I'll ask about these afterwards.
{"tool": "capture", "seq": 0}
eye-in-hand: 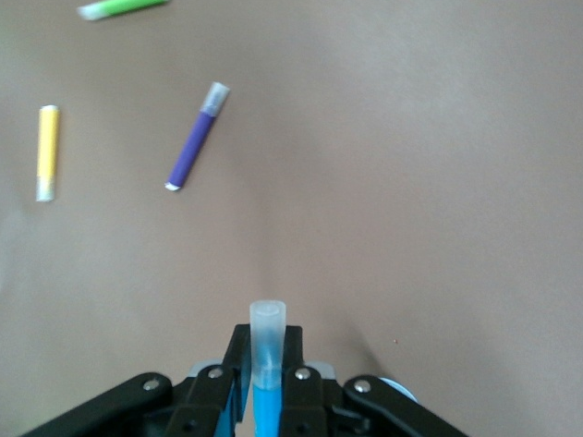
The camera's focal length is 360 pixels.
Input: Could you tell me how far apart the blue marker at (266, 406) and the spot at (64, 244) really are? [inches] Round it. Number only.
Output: 19
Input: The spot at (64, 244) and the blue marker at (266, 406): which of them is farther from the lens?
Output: spot at (64, 244)
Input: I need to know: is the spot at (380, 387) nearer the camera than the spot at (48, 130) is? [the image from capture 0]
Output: Yes.
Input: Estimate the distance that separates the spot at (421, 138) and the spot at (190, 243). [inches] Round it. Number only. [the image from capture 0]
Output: 11
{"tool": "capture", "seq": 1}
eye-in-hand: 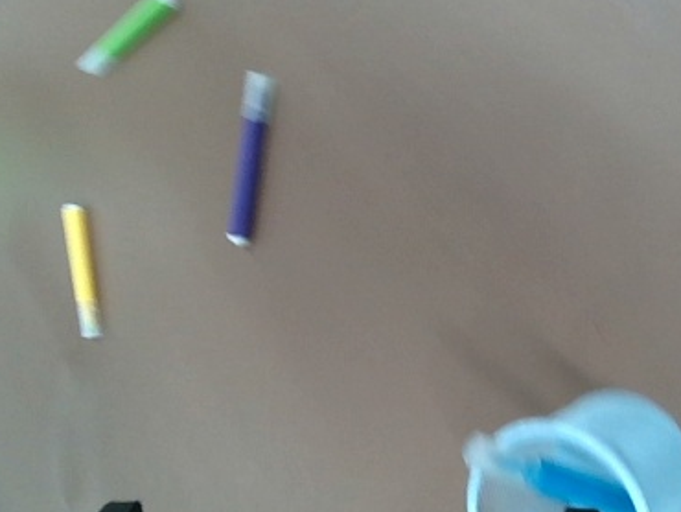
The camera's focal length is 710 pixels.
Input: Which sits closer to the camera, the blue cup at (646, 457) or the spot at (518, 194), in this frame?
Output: blue cup at (646, 457)
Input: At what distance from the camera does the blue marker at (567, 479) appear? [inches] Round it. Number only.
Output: 13
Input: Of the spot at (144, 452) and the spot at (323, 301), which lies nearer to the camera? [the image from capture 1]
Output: spot at (323, 301)
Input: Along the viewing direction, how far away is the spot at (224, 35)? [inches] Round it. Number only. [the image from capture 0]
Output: 16
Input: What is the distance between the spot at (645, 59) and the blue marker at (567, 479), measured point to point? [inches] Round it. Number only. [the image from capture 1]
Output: 9
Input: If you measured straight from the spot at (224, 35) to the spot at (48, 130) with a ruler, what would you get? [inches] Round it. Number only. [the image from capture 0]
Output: 12
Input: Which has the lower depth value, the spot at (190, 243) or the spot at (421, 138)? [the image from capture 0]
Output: spot at (421, 138)
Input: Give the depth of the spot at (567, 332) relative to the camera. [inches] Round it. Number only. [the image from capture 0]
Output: 11
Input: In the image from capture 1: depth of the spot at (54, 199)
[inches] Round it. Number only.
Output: 30
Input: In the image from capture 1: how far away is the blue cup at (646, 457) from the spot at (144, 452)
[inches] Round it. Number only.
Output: 19
